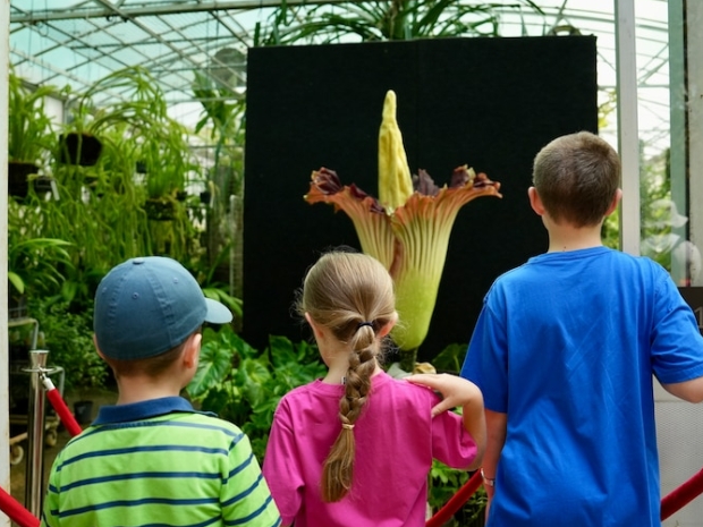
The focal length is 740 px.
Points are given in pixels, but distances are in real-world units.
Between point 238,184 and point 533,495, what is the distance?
4.45 meters

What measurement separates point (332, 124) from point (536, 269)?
2.32 metres

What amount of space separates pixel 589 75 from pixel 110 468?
2838 millimetres

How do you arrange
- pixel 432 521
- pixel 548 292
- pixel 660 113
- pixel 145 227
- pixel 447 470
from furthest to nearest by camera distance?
pixel 145 227
pixel 447 470
pixel 660 113
pixel 432 521
pixel 548 292

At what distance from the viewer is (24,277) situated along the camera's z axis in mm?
3589

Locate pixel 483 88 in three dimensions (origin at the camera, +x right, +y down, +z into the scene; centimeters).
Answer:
(57, -76, 321)

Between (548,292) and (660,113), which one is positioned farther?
(660,113)

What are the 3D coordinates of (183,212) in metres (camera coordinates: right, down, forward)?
(-1.15, -0.35, 5.02)

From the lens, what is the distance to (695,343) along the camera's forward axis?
1.05 m

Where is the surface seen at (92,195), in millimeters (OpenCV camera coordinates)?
(-1602, -420, 4561)

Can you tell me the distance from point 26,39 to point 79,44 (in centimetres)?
63

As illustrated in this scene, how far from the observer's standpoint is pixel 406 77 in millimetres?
3271

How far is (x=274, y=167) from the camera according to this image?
132 inches

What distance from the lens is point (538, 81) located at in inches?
125

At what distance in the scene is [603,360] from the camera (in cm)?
105

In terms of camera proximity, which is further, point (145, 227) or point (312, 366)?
point (145, 227)

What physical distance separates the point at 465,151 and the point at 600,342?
88.2 inches

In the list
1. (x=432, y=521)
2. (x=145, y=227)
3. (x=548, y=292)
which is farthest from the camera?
(x=145, y=227)

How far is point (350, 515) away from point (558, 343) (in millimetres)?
382

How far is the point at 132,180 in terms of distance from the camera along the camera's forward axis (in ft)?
15.2

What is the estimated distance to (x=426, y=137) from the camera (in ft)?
10.6

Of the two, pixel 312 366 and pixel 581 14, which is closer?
pixel 312 366

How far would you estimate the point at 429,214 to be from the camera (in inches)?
97.7
